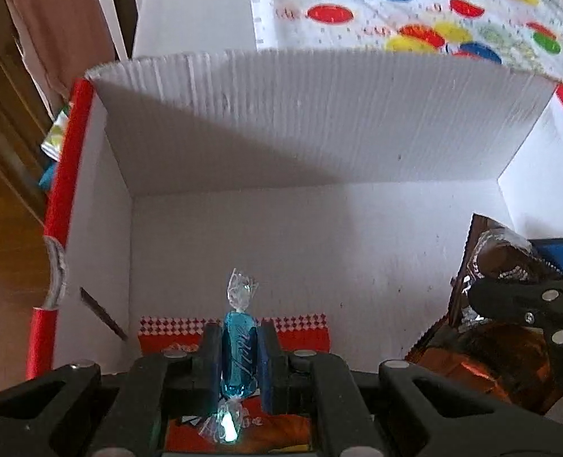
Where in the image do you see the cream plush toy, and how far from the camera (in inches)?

I don't see the cream plush toy anywhere in the frame.

Guess how far the shiny orange packet at x=487, y=365 is from the lens. Answer in inches. Tell me briefly.

Close to 6.7 in.

Say the depth of the white cardboard box at x=299, y=121. Answer in inches. Answer in a sentence.

The white cardboard box at x=299, y=121 sits about 9.0 in away.

Give the pixel coordinates of a blue foil-wrapped candy.

x=238, y=352

the depth at the spot at pixel x=209, y=189? Answer in inches. Tell me briefly.

10.5 in.

